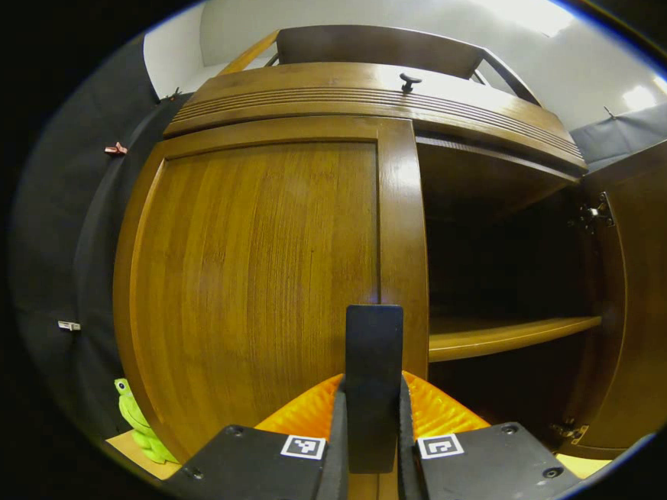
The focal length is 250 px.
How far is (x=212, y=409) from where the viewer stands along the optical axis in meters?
0.145

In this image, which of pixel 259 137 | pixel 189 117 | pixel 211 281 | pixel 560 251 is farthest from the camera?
pixel 560 251

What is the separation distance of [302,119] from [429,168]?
154 mm

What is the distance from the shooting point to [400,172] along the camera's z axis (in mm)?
176

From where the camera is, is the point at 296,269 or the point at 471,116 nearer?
the point at 296,269

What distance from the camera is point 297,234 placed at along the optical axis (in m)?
0.169

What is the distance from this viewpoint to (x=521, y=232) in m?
0.358

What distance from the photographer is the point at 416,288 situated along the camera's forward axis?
0.505 ft

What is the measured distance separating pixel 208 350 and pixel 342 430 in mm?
128

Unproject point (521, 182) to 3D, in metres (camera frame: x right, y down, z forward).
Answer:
(0.242, -0.106, 0.241)

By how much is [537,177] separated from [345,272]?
0.923 ft

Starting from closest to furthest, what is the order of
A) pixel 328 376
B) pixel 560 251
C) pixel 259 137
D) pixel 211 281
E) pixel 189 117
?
pixel 328 376 < pixel 211 281 < pixel 259 137 < pixel 189 117 < pixel 560 251

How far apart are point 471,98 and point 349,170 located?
0.221 m

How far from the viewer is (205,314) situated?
16.1 centimetres

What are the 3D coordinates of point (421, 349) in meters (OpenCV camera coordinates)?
(0.057, 0.075, 0.142)

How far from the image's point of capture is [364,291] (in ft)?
0.516

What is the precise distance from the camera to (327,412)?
3.52 inches

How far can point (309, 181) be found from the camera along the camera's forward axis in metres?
0.177

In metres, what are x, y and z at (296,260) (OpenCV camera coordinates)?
(-0.026, 0.008, 0.165)

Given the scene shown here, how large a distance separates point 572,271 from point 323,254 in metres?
0.356

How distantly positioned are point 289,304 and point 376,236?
3.13 inches

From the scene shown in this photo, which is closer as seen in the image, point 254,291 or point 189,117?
point 254,291

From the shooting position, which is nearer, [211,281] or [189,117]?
[211,281]
